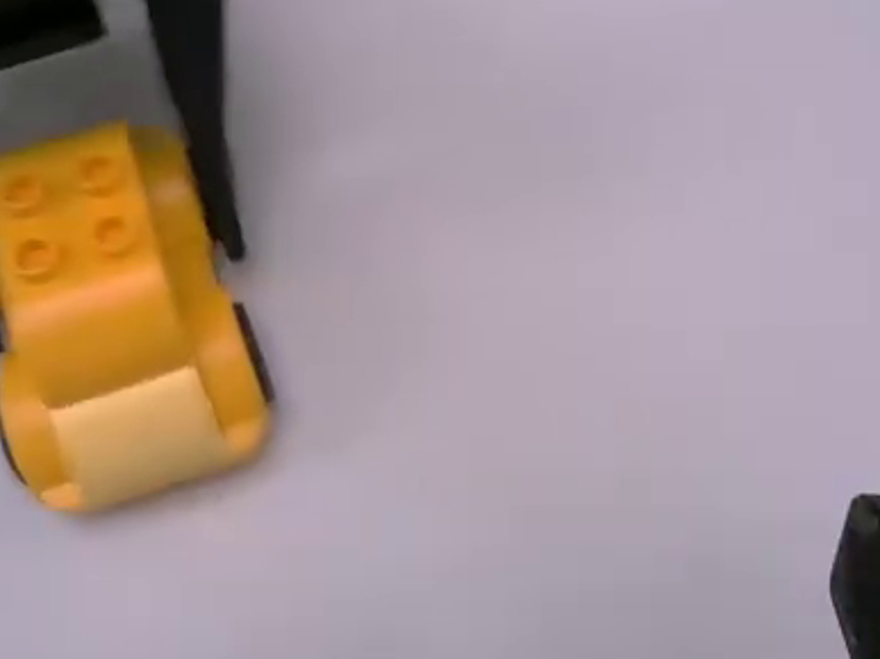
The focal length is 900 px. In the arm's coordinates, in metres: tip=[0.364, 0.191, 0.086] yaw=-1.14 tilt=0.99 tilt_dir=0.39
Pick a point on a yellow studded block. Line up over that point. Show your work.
Yellow studded block: at (130, 396)
Going straight down, the gripper lands at: (376, 657)
Gap right in the picture ~ -0.055 m
Gap up in the picture ~ 0.048 m
Picture right, in the arm's axes = (cos(yaw), sin(yaw)) = (cos(-1.14), sin(-1.14)) = (0.418, -0.909)
Picture up, in the arm's axes = (-sin(yaw), cos(yaw)) = (0.909, 0.418)
Move = gap right * picture right + gap up * picture up = -0.055 * (0.418, -0.909) + 0.048 * (0.909, 0.418) = (0.021, 0.070) m
Target = tip + move = (0.364, 0.191) + (0.021, 0.070) = (0.385, 0.261) m
Distance to move = sqrt(0.021**2 + 0.070**2) = 0.073 m
Already lined up (within 0.02 m)? 0.073 >= 0.02, so no
